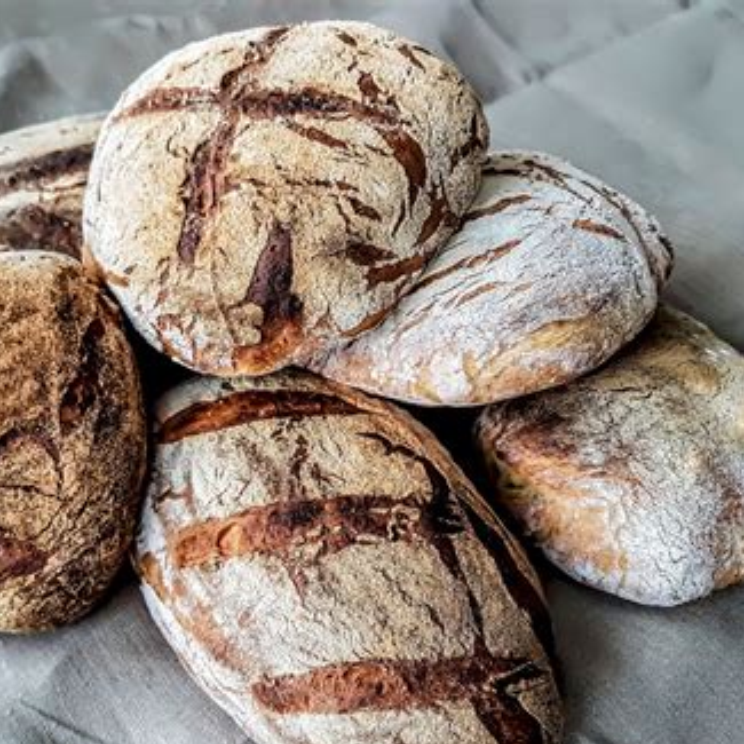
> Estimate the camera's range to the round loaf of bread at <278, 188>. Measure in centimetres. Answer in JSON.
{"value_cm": 84.2}
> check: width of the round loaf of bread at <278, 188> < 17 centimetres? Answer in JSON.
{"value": false}
